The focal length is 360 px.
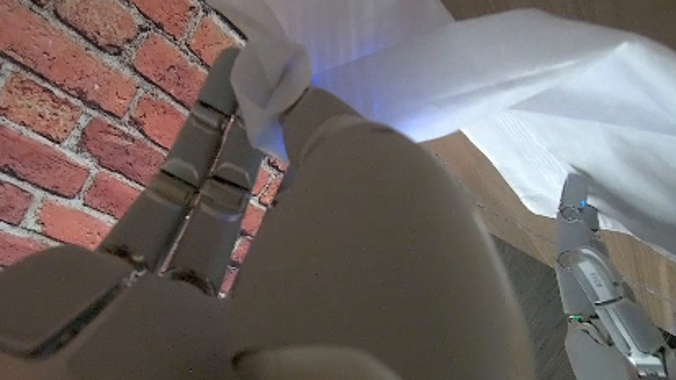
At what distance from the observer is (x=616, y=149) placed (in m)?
0.231

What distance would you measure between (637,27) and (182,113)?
0.543m

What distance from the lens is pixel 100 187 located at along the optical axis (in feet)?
1.709

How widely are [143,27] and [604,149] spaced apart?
526 millimetres

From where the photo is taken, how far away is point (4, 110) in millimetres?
415

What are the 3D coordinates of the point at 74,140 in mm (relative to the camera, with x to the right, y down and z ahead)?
(-382, -68, 476)

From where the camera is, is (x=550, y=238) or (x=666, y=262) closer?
(x=666, y=262)

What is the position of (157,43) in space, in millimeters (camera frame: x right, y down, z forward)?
(-263, -197, 504)

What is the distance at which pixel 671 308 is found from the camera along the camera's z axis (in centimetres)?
49.9

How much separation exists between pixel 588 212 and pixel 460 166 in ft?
0.755

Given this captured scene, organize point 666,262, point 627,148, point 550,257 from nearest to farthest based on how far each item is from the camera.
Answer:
point 627,148 → point 666,262 → point 550,257

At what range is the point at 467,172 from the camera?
0.517 m

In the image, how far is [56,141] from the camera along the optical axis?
463mm

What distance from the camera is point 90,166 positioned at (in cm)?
50.1

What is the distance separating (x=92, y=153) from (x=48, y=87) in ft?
0.321

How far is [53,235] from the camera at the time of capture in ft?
1.644

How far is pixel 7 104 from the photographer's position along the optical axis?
1.361 ft

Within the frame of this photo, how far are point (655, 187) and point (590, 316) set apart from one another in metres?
0.081

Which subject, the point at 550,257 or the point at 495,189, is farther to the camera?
the point at 550,257

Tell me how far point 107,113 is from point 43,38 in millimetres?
111

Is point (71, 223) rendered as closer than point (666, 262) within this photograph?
No

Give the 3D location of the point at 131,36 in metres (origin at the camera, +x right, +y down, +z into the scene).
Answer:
(-0.289, -0.198, 0.480)

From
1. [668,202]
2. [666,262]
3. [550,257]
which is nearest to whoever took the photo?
[668,202]
